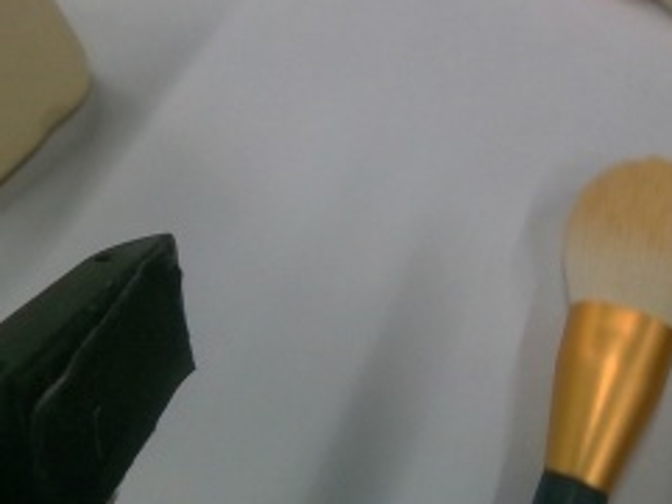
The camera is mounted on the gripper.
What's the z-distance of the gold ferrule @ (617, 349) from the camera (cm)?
15 cm.
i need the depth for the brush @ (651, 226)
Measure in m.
0.16 m.
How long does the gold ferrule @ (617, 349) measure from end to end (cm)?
4 cm.
